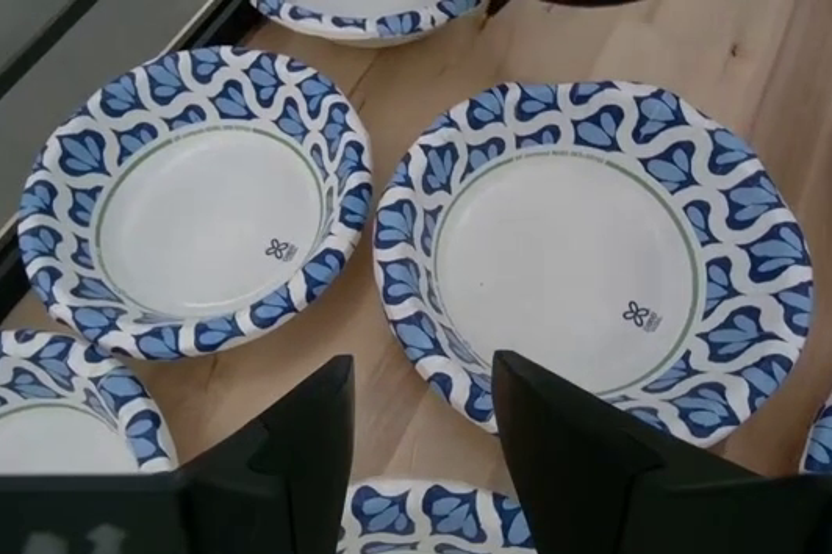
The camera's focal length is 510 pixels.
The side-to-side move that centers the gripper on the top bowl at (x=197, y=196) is 11.6 cm left.
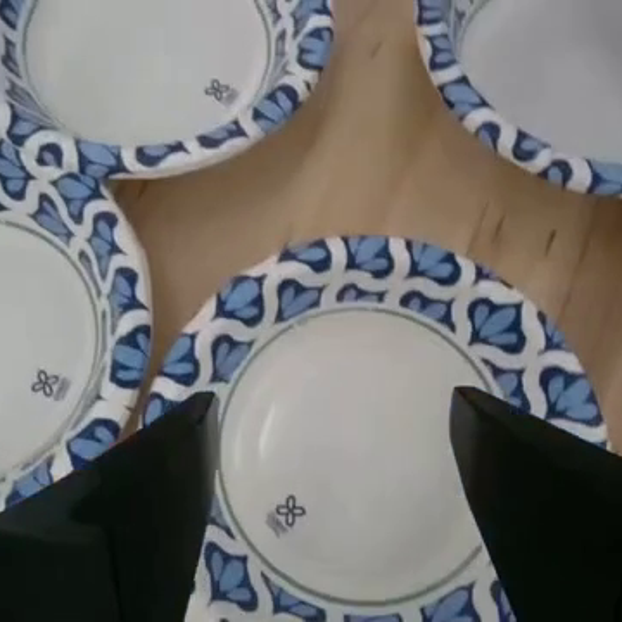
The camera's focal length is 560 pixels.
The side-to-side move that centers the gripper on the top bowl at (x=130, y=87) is 9.2 cm left.
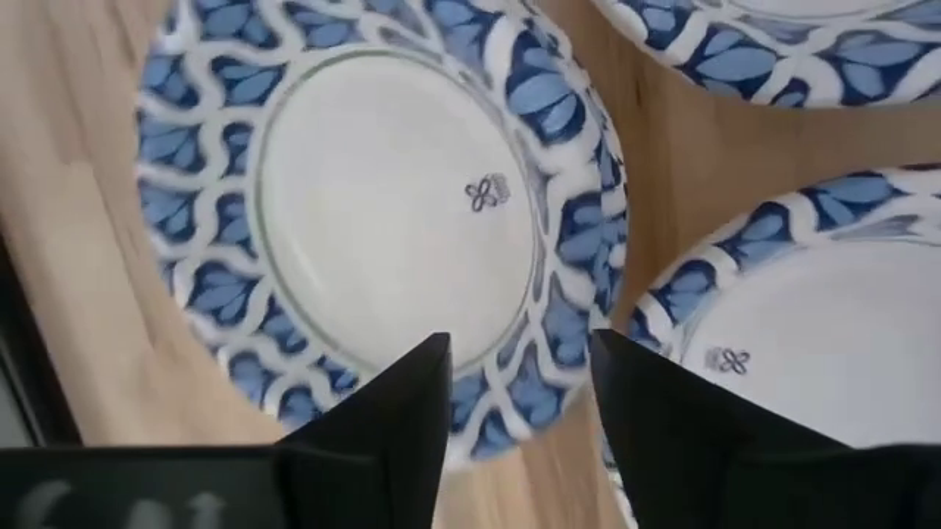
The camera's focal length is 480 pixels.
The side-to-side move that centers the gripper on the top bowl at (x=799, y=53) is 8.2 cm right.
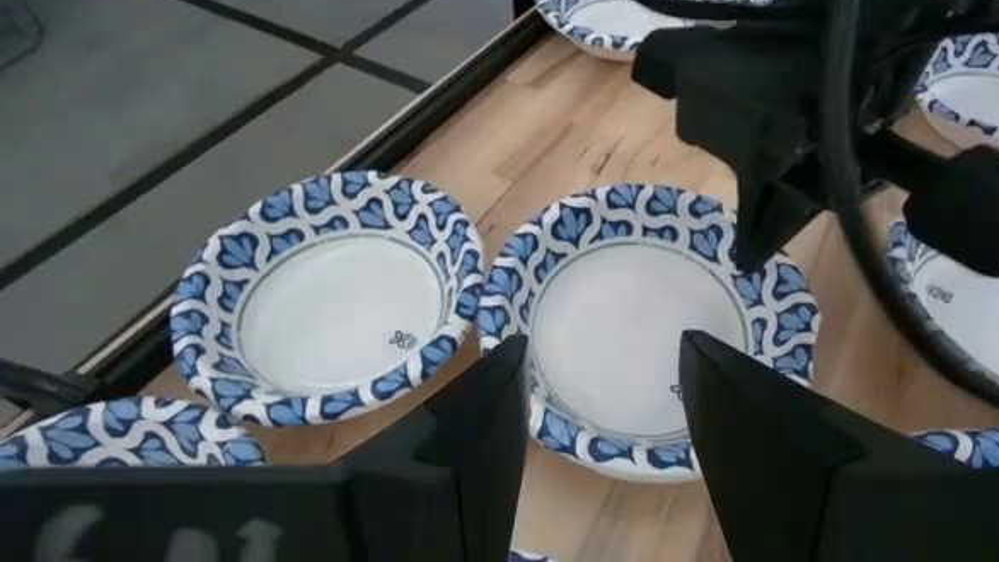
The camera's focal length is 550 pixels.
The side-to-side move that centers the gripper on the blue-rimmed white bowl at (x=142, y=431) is 22.3 cm left.
